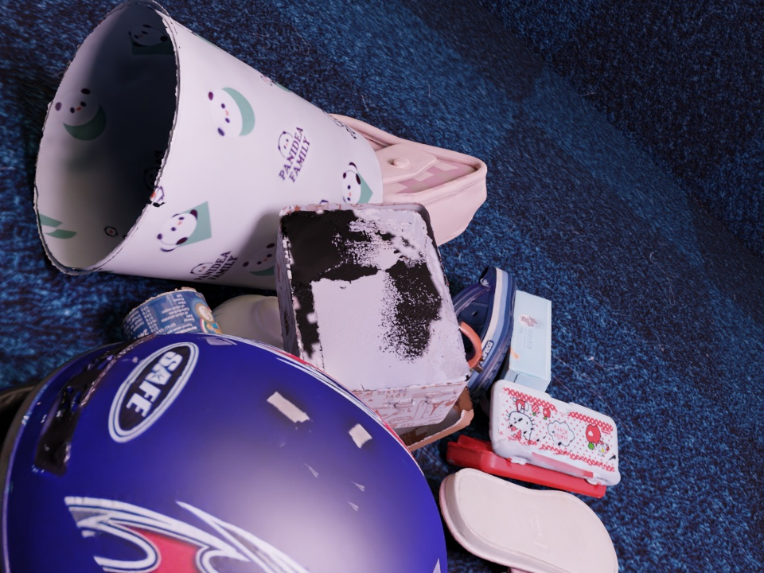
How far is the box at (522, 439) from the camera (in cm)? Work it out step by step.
Opposite edges: (450, 442), (616, 483)
Real size ≈ 18.8 cm
Size in the image = √((616 - 450)² + (483 - 442)²) = 171 px
Focal length ≈ 730 px
Distance from the camera = focal length · real size / size in the image = 730 · 18.8 / 171 = 80.3 cm
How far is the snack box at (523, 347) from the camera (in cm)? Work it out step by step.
Opposite edges: (540, 297), (524, 385)
Real size ≈ 11.0 cm
Size in the image = √((540 - 524)² + (385 - 297)²) = 89 px
Distance from the camera = focal length · real size / size in the image = 730 · 11.0 / 89 = 90.2 cm
